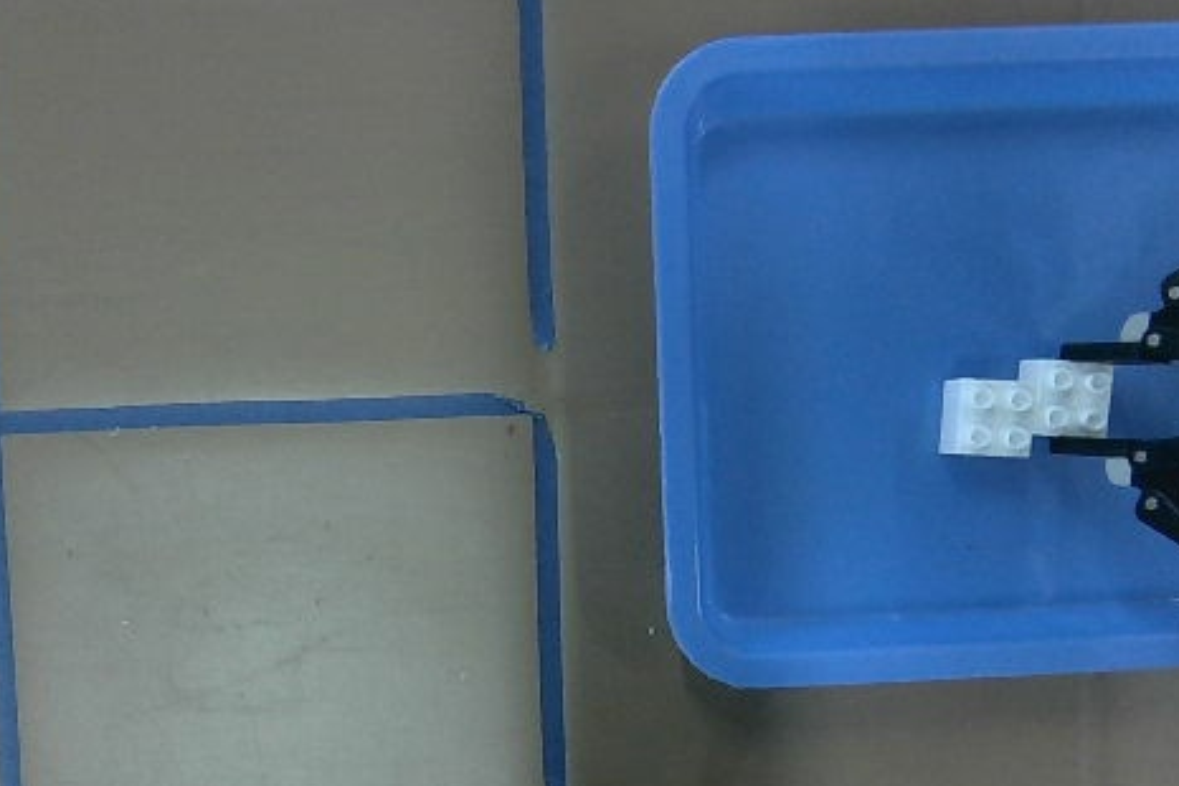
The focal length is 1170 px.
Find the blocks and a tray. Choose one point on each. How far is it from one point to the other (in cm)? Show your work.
Blocks: at (1025, 409), depth ≈ 49.5 cm
Tray: at (711, 419), depth ≈ 51.5 cm
Gap in the image plane ≈ 13.0 cm
Depth gap = 51.5 - 49.5 = 2.0 cm
Total distance = sqrt(gap in the image plane^2 + depth gap^2) = sqrt(13.0^2 + 2.0^2) = 13.2 cm
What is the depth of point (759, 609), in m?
0.521
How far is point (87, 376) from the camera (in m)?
0.508
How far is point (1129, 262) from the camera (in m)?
0.512
